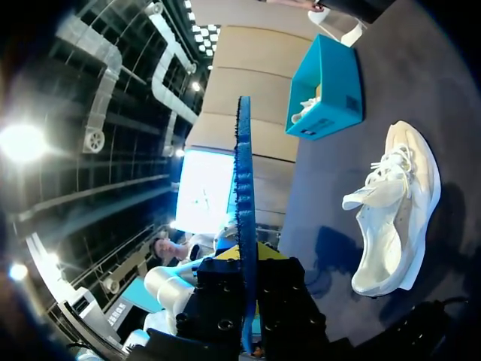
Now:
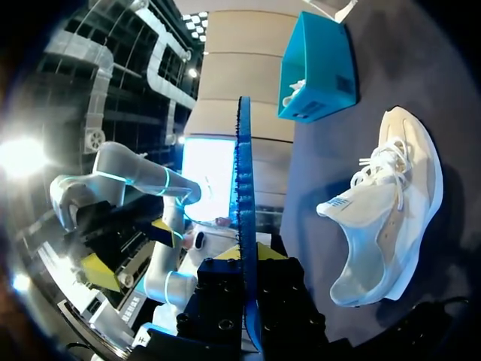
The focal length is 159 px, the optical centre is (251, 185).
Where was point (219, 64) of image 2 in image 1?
[226, 79]
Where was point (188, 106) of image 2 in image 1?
[188, 119]
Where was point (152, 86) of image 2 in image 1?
[155, 94]
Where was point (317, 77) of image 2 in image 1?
[330, 95]
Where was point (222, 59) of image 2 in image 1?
[229, 74]
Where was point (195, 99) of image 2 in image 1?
[197, 113]
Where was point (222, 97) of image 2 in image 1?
[226, 112]
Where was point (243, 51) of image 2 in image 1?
[249, 68]
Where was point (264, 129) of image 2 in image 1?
[267, 148]
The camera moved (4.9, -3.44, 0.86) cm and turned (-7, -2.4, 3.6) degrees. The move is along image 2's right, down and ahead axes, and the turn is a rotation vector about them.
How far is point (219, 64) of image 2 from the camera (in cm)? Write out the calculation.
Same point in image 1: (226, 79)
Lens distortion: too large to triangulate
Estimated depth ≈ 184.8 cm
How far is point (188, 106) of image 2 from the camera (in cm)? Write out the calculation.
Same point in image 1: (188, 119)
Lens distortion: too large to triangulate
Estimated depth ≈ 560.0 cm
